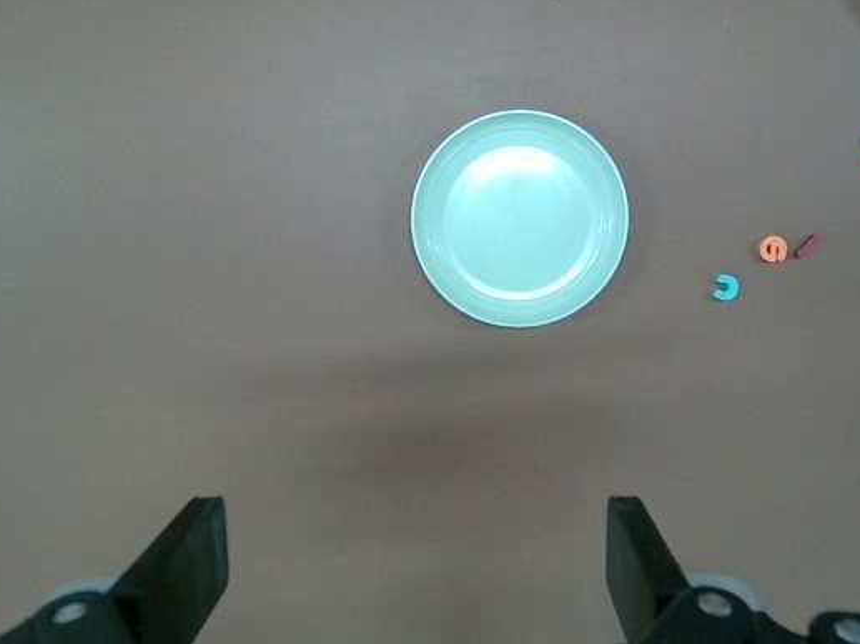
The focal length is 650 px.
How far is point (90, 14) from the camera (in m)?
0.589
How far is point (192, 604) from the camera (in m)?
0.132
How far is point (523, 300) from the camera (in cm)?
60.7
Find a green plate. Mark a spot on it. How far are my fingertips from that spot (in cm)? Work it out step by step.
Where the fingertips would meet: pixel (418, 510), depth ≈ 16.4 cm
Green plate: pixel (518, 217), depth ≈ 60.3 cm
Forward = object depth − fingertip depth = 60.3 − 16.4 = 43.9 cm
Right of the fingertips ≈ 6.5 cm
Down from the fingertips ≈ -10.9 cm
Total distance = √(forward² + right² + down²) = √(43.9² + 6.5² + (-10.9)²) = 45.7 cm
